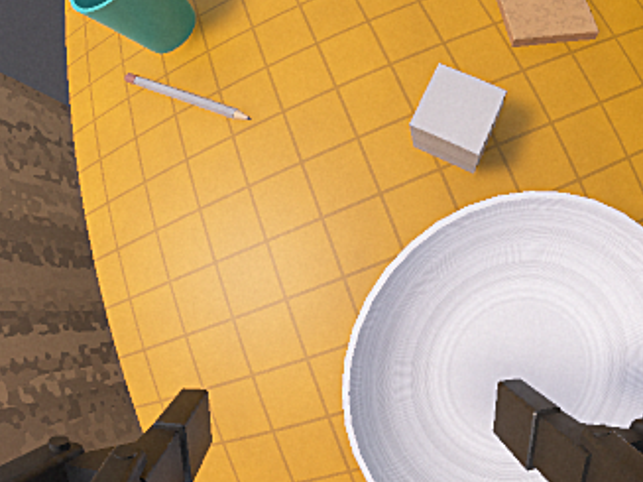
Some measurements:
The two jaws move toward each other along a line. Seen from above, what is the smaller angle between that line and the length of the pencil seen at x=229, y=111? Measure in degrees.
26
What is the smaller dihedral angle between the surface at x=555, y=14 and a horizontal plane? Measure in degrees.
0
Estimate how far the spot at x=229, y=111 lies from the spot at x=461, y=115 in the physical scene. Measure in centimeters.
14.8
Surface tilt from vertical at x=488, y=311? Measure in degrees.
87
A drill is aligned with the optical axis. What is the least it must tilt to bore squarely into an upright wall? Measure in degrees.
74
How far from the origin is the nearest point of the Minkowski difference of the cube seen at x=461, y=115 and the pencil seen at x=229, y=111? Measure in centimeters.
10.3
